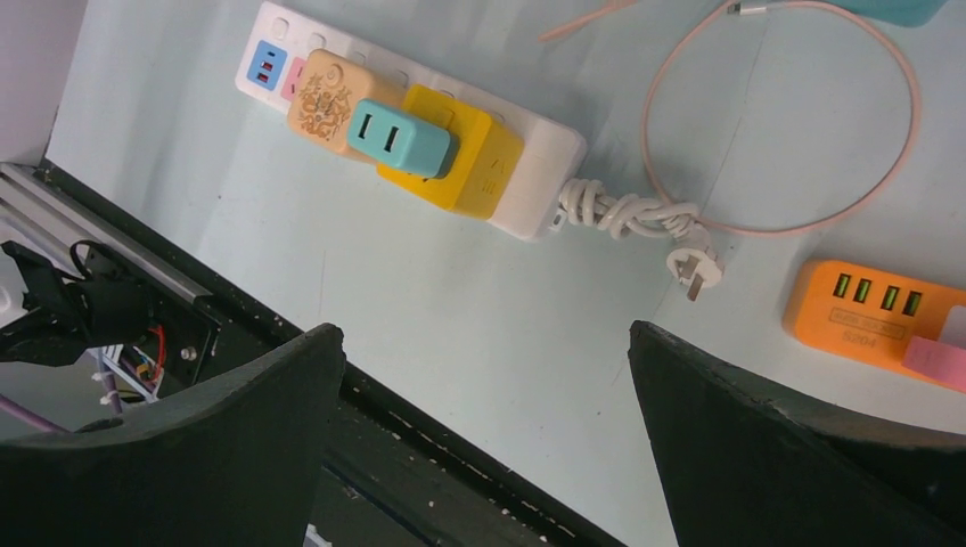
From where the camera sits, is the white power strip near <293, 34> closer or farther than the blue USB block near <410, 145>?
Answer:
farther
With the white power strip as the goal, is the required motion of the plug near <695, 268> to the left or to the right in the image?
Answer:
left
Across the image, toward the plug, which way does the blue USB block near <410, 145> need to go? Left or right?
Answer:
right
